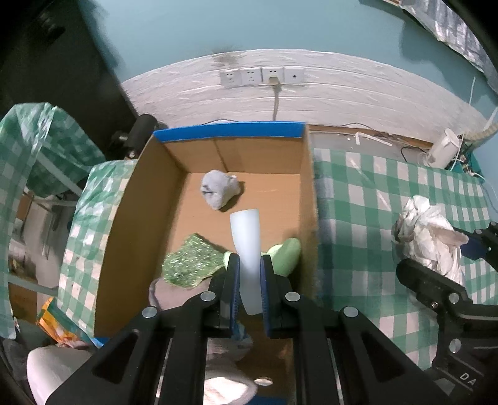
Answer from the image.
Work out the camera-relative left/right, up/down and forward/back move that takes the white foam tube at pixel (246, 246) to the spot where the open cardboard box at pixel (124, 218) is. (Unit: cm) A rough figure will do. Positive means right and down and forward. Answer in JSON.
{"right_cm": -16, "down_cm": -1, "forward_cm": 9}

Compared to the crumpled grey cloth at pixel (219, 188), does the open cardboard box at pixel (124, 218) lie to the left or the right in this wrist-camera image? Answer in JSON.
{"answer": "left"}

Which way, left or right, should the pale green sponge be dragged across the image to reach the open cardboard box at pixel (124, 218)? Answer in JSON.
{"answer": "left"}

Would getting the white foam tube to the pale green sponge involve moving it closer to the camera or farther from the camera? Answer in JSON.
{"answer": "farther"}

Take the crumpled grey cloth at pixel (219, 188) as the reference point: in the frame, is the pale green sponge up or down from it? Answer in JSON.
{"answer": "down"}

With respect to the camera, is the crumpled grey cloth at pixel (219, 188) moved farther or closer when it's brought to the white foam tube? Answer in JSON.
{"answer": "closer"}

Is the crumpled grey cloth at pixel (219, 188) narrow enough for the robot's fingers, which open to 4 cm? Answer in JSON.
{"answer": false}

